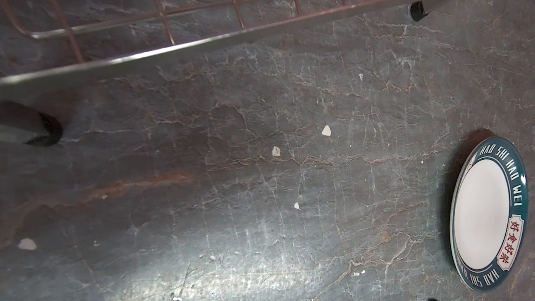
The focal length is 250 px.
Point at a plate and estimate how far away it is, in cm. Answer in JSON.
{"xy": [490, 198], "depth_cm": 32.4}
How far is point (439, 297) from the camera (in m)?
0.290
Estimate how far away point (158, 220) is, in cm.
15.1
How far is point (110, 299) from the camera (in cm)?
14.1
